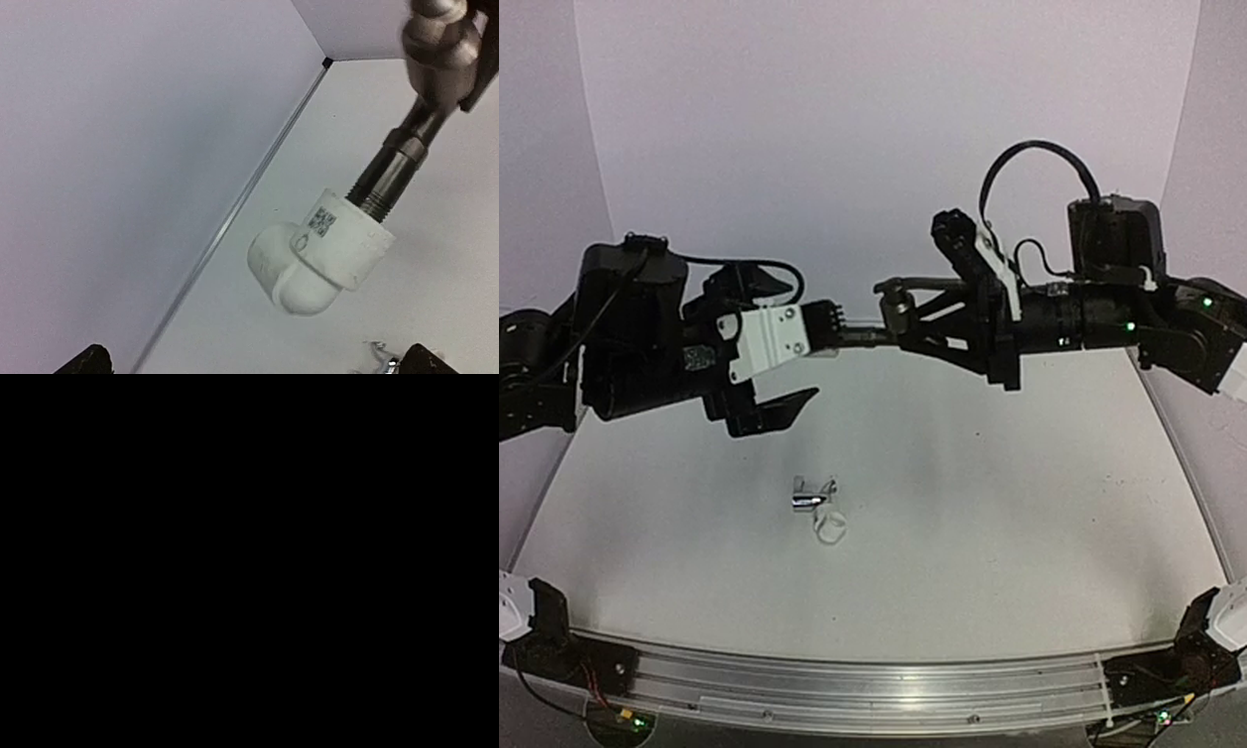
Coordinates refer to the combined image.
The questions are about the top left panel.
Estimate the distance from the camera to the elbow located at (320, 258). I need it in inches. Just the number. 4.7
the depth at pixel (470, 40)? I need it in inches. Just the number. 3.2
Can you tell how much farther the camera is from pixel (216, 76) than from pixel (339, 215)? I need it in inches. Just the number. 23.8
